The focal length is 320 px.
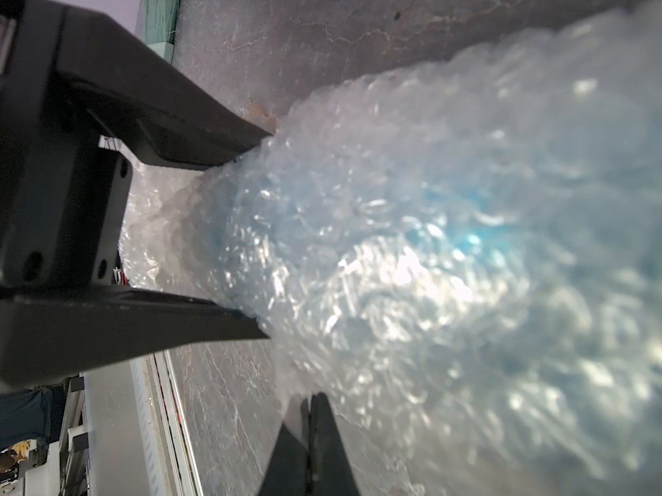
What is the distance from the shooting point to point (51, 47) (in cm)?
6.9

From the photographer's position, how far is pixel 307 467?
2.83 inches

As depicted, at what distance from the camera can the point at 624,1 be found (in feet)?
0.278

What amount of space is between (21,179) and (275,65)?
0.154 metres

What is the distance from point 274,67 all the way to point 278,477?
0.627 feet

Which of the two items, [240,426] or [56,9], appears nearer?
[56,9]

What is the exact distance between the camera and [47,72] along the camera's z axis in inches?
2.70

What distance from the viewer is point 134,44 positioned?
3.03 inches

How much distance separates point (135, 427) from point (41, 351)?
0.422 metres

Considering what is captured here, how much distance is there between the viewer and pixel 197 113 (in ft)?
0.287

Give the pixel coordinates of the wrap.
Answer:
(471, 243)

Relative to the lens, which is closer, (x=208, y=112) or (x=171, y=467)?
(x=208, y=112)

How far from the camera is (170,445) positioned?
0.991ft

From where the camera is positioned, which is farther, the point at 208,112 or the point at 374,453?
the point at 374,453

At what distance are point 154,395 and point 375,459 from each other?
0.306 metres

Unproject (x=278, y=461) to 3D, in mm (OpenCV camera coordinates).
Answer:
(-12, 45, 73)

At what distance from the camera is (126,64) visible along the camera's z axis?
7.6 cm

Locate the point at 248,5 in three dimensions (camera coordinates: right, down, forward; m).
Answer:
(-0.057, -0.157, 0.211)
